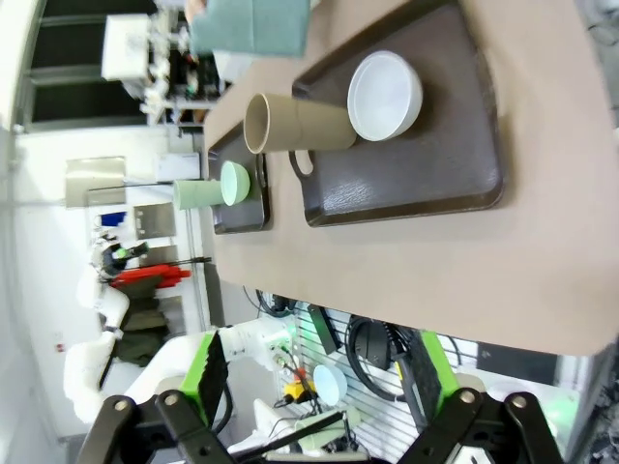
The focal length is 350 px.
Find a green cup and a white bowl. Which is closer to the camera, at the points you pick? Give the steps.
Green cup: at (191, 193), depth ≈ 93.8 cm
White bowl: at (385, 92), depth ≈ 46.2 cm
Depths: 46.2 < 93.8
Closer: white bowl
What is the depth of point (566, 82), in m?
0.26
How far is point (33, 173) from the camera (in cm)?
332.5
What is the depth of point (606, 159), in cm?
24.4
